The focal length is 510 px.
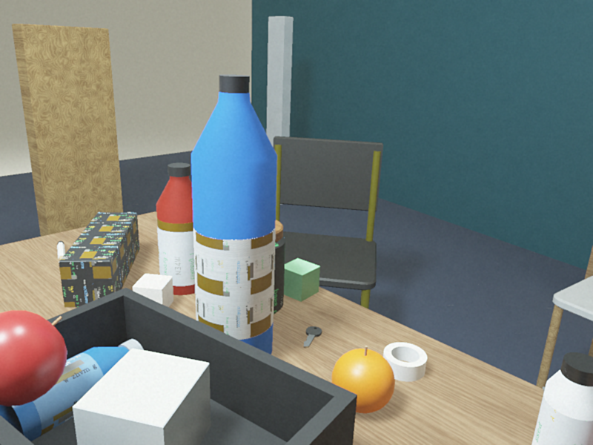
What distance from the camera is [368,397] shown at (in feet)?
1.552

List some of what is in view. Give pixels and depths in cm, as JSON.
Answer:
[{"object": "box", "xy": [147, 403], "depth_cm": 39.5}, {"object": "block", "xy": [301, 279], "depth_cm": 70.4}, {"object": "bottle", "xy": [235, 219], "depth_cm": 49.9}]

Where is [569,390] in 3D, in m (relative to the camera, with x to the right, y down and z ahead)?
(0.226, 0.139, 0.419)

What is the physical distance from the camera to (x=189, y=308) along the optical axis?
0.686 m

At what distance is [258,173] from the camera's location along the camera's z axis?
0.493 meters

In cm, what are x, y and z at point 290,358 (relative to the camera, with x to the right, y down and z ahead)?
(-0.7, 15.7, 58.4)

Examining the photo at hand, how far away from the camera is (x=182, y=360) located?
0.449 m

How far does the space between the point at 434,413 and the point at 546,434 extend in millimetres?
104

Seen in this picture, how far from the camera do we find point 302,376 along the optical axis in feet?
1.414

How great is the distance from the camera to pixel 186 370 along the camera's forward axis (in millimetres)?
436

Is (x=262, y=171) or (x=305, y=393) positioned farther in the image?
(x=262, y=171)

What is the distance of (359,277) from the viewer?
169.5 cm

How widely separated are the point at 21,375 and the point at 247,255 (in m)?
0.222

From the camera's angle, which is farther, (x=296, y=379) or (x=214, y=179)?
(x=214, y=179)

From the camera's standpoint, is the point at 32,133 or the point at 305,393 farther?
the point at 32,133

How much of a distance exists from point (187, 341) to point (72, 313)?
12.3 cm

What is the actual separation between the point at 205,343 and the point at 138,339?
111mm

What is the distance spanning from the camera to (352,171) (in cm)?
194.7
